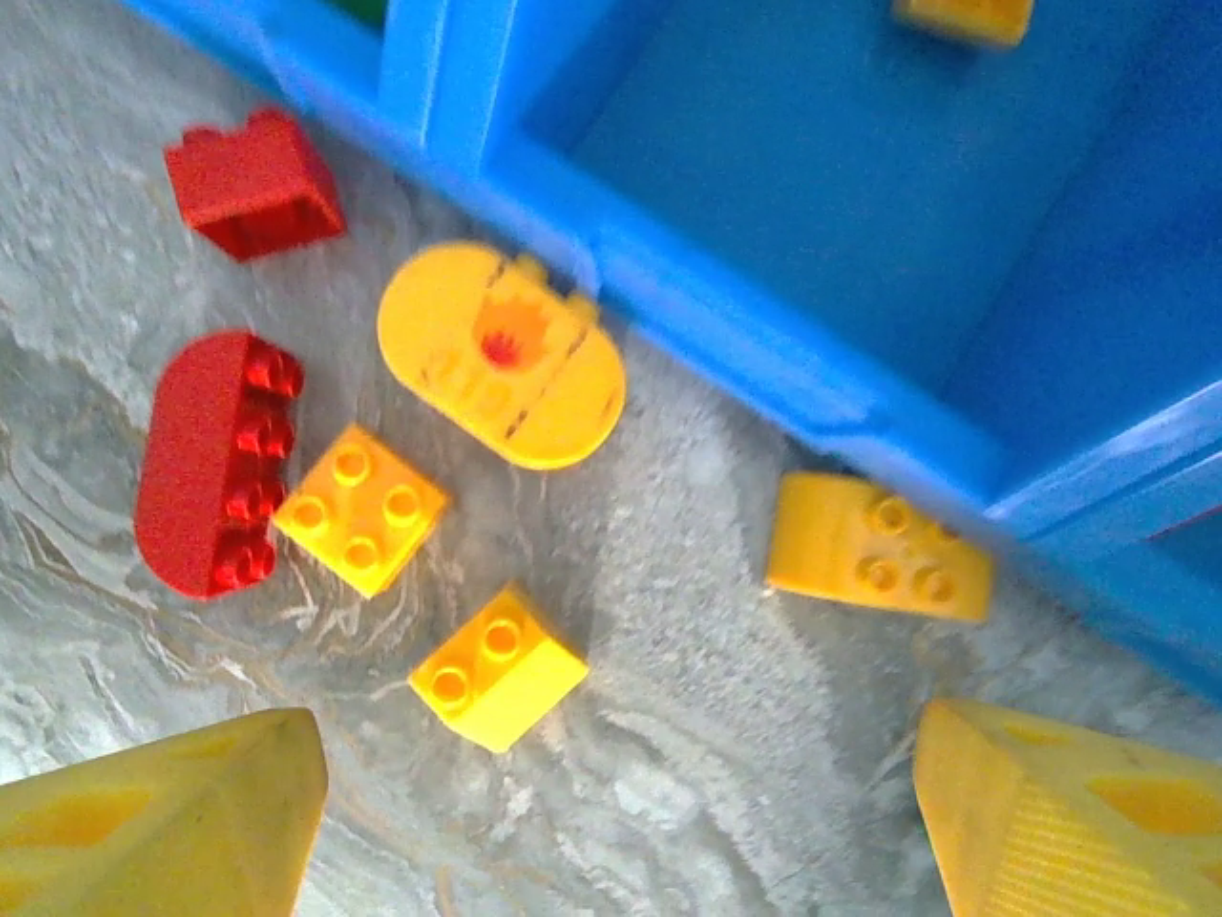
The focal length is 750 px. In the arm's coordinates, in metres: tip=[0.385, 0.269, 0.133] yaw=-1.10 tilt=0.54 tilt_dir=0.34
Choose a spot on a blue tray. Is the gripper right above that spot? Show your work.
Blue tray: at (936, 249)
Spot straight below the gripper: (588, 626)
Offset right in the picture ~ 0.102 m
Offset up in the picture ~ 0.106 m
Picture right, in the arm's axes = (cos(yaw), sin(yaw)) = (cos(-1.10), sin(-1.10)) = (0.454, -0.891)
Picture up, in the arm's axes = (-sin(yaw), cos(yaw)) = (0.891, 0.454)
Move = offset right * picture right + offset up * picture up = 0.102 * (0.454, -0.891) + 0.106 * (0.891, 0.454) = (0.141, -0.043) m
New position = tip + move = (0.385, 0.269) + (0.141, -0.043) = (0.526, 0.226) m
Length of the move = sqrt(0.141**2 + (-0.043)**2) = 0.147 m
Lined up (within 0.02 m)? 0.147 >= 0.02, so no
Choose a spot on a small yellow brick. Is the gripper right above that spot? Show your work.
Small yellow brick: at (850, 543)
Spot straight below the gripper: (588, 626)
Offset right in the picture ~ 0.067 m
Offset up in the picture ~ 0.022 m
Picture right, in the arm's axes = (cos(yaw), sin(yaw)) = (cos(-1.10), sin(-1.10)) = (0.454, -0.891)
Picture up, in the arm's axes = (-sin(yaw), cos(yaw)) = (0.891, 0.454)
Move = offset right * picture right + offset up * picture up = 0.067 * (0.454, -0.891) + 0.022 * (0.891, 0.454) = (0.050, -0.050) m
New position = tip + move = (0.385, 0.269) + (0.050, -0.050) = (0.435, 0.219) m
Length of the move = sqrt(0.050**2 + (-0.050)**2) = 0.071 m
Lined up (within 0.02 m)? 0.071 >= 0.02, so no
